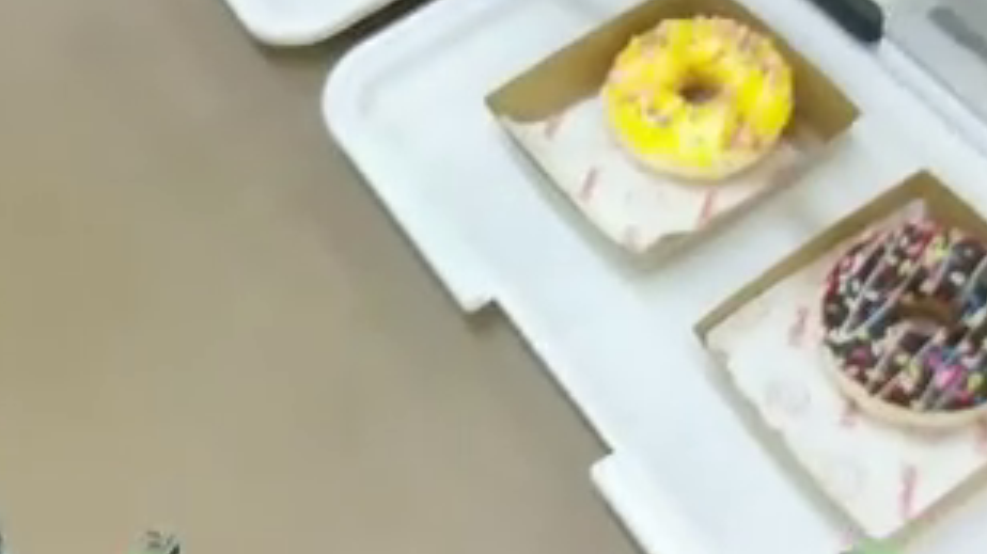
- Does the yellow donut @ x=693, y=94 measure less than 23 centimeters from side to side?
- yes
- Depth to the yellow donut @ x=693, y=94, please.
- About 58.2 centimeters from the camera.
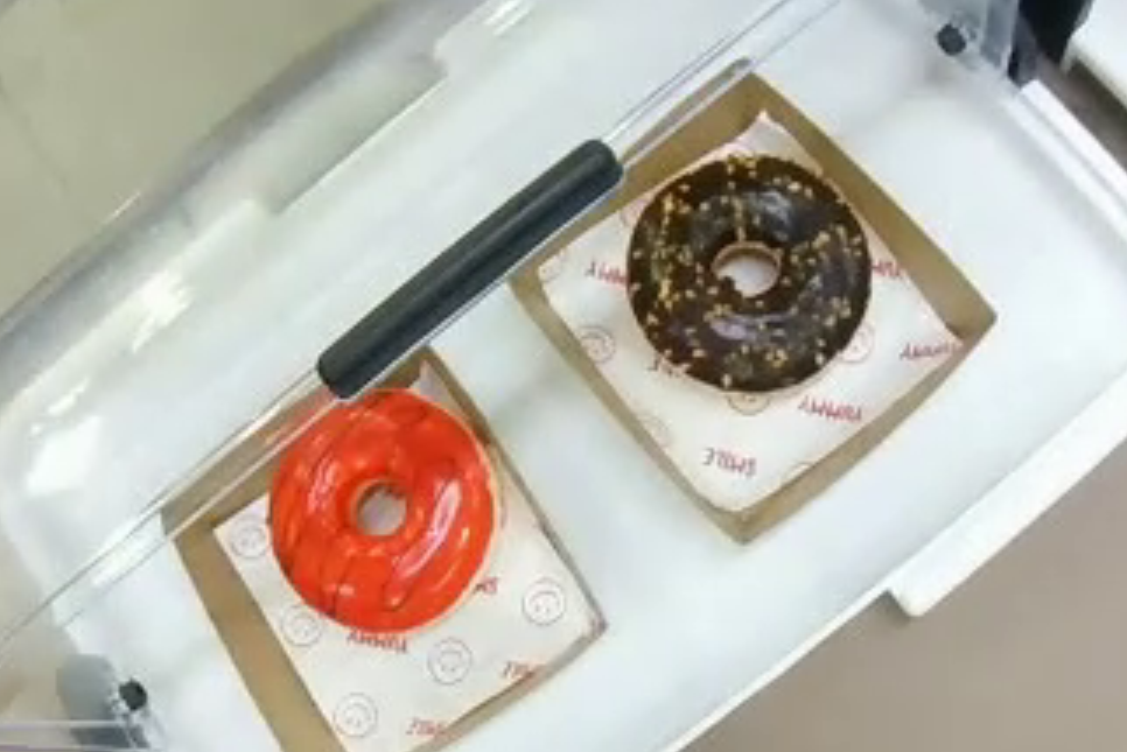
- Does the chocolate donut @ x=736, y=208 measure less than 20 centimeters from side to side?
- yes
- Depth to the paper box @ x=754, y=456, please.
- About 47.4 centimeters from the camera.
